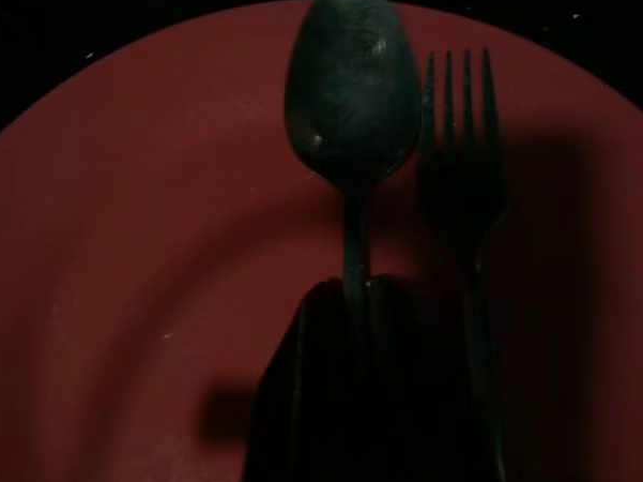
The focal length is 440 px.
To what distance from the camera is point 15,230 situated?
12.3 centimetres

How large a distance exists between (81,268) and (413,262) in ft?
0.304

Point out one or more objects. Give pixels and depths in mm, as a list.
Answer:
- spoon (353, 99): 109 mm

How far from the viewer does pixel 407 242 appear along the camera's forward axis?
0.368ft

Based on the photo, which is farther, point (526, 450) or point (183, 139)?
point (183, 139)

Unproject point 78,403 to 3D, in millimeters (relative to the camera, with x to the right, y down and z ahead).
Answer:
(-63, 42, 112)

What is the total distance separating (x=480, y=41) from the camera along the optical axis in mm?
117

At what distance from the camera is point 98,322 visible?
0.120m

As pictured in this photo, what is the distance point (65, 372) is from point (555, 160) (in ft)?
0.458

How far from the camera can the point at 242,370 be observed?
11.3cm

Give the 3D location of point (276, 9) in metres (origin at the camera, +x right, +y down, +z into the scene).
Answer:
(-0.013, -0.064, 0.121)

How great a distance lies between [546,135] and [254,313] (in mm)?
90

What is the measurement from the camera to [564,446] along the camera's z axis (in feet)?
0.306

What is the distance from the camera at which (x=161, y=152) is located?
5.25 inches

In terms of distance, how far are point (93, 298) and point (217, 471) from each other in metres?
0.058

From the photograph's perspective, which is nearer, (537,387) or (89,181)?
(537,387)

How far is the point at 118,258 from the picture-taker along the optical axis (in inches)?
4.93
